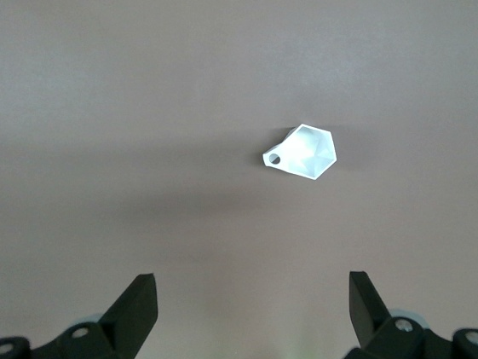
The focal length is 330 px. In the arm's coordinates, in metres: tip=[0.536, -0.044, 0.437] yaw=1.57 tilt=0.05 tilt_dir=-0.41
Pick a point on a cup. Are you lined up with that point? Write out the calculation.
Cup: pixel (306, 150)
Where the gripper would land: (270, 156)
Offset right in the image ≈ 0.061 m
Offset up in the image ≈ 0.007 m
Image right, in the arm's axes = (cos(yaw), sin(yaw)) = (cos(1.57), sin(1.57)) = (0.001, 1.000)
Image up, in the arm's axes = (-sin(yaw), cos(yaw)) = (-1.000, 0.001)
Move = offset right × image right + offset up × image up = 0.061 × (0.001, 1.000) + 0.007 × (-1.000, 0.001) = (-0.007, 0.061) m
New position = tip + move = (0.536, -0.044) + (-0.007, 0.061) = (0.529, 0.017) m
Distance to move = √((-0.007)² + 0.061²) = 0.061 m
Lined up (within 0.02 m)? 0.061 ≥ 0.02, so no
